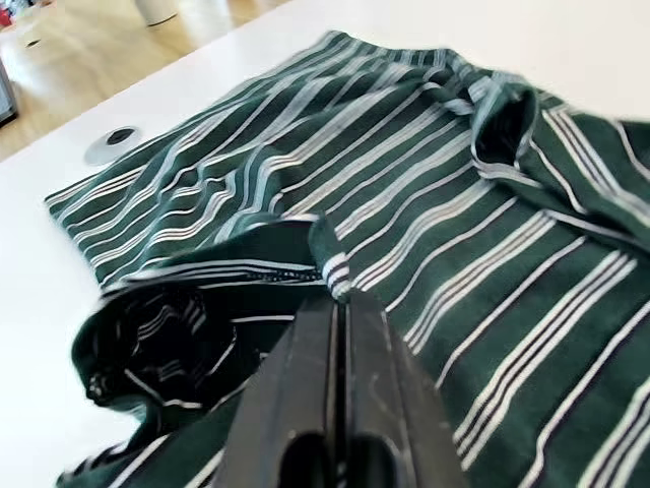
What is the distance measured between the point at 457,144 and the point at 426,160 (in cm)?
2.2

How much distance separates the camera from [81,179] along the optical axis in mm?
265

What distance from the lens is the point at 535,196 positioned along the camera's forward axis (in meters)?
0.16

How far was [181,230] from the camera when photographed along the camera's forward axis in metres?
0.20

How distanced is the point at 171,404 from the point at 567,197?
192 millimetres

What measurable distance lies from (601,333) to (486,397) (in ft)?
0.17

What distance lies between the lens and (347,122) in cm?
22.0

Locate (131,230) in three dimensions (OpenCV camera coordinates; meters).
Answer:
(-0.139, -0.024, 0.214)

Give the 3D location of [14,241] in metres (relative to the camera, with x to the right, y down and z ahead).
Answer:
(-0.244, -0.018, 0.234)

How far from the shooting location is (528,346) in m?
0.12

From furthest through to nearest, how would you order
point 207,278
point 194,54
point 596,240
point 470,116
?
1. point 194,54
2. point 470,116
3. point 596,240
4. point 207,278

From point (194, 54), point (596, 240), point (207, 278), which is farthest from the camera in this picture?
point (194, 54)

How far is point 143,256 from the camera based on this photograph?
0.630 ft

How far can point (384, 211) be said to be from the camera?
17.8cm

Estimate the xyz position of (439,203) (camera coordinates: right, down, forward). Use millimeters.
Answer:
(60, -33, 170)

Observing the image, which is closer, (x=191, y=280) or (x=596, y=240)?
(x=191, y=280)

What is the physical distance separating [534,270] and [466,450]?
82 mm

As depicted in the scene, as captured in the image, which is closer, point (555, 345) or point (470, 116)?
point (555, 345)

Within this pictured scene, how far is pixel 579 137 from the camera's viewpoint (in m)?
0.16

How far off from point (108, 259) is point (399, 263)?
0.605 feet

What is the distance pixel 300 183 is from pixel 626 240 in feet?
0.55

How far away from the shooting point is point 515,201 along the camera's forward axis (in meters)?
0.16

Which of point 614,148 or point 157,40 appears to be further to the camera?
point 157,40
